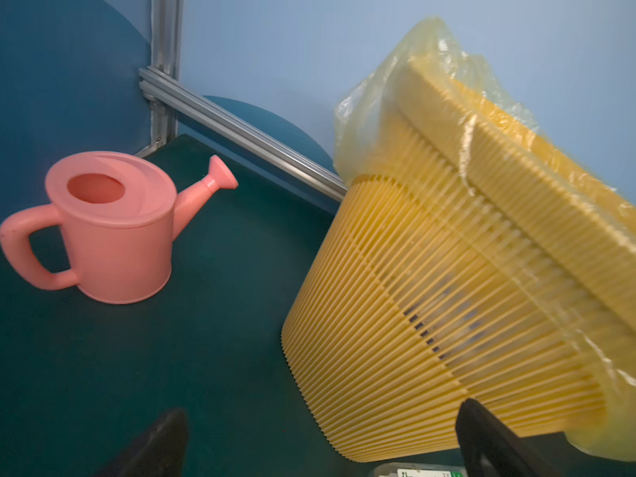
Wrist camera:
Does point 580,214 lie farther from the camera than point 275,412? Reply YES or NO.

NO

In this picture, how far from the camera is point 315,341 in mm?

approx. 266 mm

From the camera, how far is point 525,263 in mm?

approx. 117 mm

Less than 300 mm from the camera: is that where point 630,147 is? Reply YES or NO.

NO

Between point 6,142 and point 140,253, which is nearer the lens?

point 140,253

